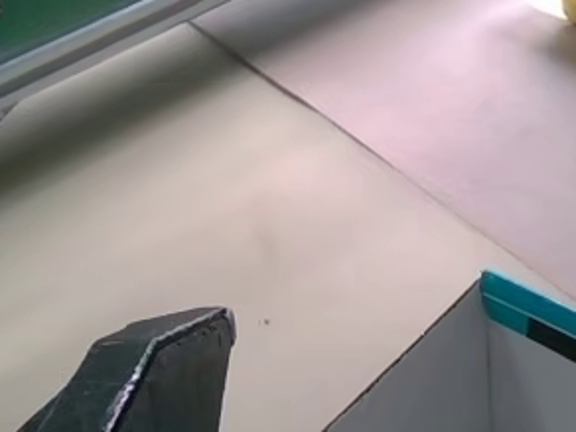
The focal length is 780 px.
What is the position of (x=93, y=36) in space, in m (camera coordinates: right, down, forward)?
(-0.103, -0.096, 0.459)

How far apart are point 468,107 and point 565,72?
0.067 m

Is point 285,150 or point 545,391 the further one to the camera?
point 285,150

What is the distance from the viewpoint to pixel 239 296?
36.1 cm

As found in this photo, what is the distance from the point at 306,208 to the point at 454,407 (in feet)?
0.602

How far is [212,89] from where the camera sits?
1.700 feet

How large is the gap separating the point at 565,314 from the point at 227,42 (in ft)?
1.317

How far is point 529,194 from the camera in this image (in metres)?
0.381

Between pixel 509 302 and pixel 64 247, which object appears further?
pixel 64 247

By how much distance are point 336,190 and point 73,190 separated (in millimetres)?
149

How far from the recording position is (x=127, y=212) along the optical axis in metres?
0.432

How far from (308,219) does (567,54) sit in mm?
208

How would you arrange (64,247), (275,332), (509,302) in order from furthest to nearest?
(64,247)
(275,332)
(509,302)

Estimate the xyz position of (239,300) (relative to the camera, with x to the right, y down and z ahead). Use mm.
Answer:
(-21, 39, 360)

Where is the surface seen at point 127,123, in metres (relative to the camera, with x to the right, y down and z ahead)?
(-0.095, -0.055, 0.503)

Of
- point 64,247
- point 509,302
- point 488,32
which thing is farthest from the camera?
point 488,32

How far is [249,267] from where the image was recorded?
378mm

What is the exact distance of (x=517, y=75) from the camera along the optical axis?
1.538 ft

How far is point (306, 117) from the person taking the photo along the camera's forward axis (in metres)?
0.475

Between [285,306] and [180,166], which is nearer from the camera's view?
[285,306]

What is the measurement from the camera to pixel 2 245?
1.407 ft

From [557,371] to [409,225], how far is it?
0.550 feet

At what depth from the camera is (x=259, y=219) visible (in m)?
0.407
